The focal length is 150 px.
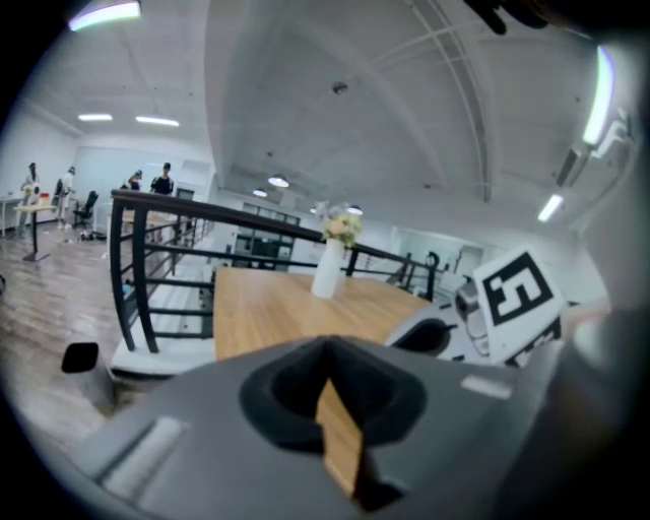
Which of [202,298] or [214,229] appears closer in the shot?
[202,298]

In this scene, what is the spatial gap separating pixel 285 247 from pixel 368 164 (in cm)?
493.5

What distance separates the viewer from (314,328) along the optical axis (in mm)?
377

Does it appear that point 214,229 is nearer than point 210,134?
No

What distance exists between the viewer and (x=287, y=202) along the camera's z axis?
601.8cm

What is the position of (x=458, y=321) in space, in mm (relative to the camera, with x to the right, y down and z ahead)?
(138, 65, 124)

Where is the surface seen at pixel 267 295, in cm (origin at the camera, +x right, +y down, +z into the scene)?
(-19.5, 11.8, 48.6)

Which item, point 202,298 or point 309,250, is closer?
point 202,298

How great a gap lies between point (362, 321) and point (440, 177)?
5021mm

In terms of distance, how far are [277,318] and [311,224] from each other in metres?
6.842

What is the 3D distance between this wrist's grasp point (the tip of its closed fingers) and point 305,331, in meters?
0.280

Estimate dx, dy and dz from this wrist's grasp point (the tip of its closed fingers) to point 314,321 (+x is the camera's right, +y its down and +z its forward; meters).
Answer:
(-0.041, 0.120, 0.300)

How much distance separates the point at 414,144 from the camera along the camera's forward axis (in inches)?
104.42

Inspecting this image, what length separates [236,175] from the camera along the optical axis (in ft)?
15.726

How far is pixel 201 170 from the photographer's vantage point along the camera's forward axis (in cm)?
332.5

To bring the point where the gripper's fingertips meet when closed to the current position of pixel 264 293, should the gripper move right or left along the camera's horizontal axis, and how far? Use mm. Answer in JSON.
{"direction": "left", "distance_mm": 218}

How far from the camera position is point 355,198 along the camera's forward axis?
6.001 m

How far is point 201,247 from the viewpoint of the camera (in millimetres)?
2994

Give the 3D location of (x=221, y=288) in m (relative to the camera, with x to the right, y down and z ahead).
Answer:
(-0.332, 0.093, 0.431)

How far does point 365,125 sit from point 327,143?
111.8cm

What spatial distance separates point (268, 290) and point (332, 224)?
33.1 cm

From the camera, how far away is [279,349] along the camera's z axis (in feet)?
0.259

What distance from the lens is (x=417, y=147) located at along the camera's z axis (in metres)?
2.717

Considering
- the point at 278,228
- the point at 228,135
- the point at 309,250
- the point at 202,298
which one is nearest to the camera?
the point at 278,228

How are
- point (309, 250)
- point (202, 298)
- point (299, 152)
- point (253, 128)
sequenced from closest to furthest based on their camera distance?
1. point (253, 128)
2. point (202, 298)
3. point (299, 152)
4. point (309, 250)

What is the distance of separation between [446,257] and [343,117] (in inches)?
199.73

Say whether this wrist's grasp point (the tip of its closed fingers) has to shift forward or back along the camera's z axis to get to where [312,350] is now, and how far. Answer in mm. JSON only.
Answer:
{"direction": "back", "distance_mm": 18}
